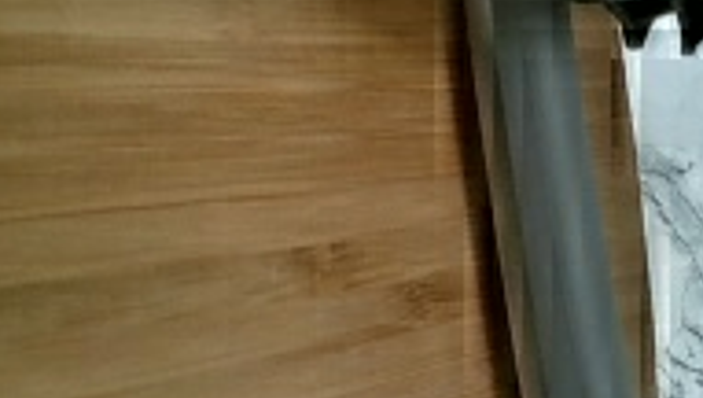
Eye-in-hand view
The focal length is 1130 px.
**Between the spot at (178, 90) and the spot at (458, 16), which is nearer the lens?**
The spot at (178, 90), it seems.

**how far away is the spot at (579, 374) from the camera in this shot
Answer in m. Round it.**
Depth: 0.17m.

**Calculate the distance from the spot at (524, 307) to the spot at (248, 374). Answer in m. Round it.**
Looks like 0.04m.

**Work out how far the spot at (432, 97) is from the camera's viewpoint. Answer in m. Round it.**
The depth is 0.18m.

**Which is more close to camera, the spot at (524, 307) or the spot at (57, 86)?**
The spot at (57, 86) is closer to the camera.

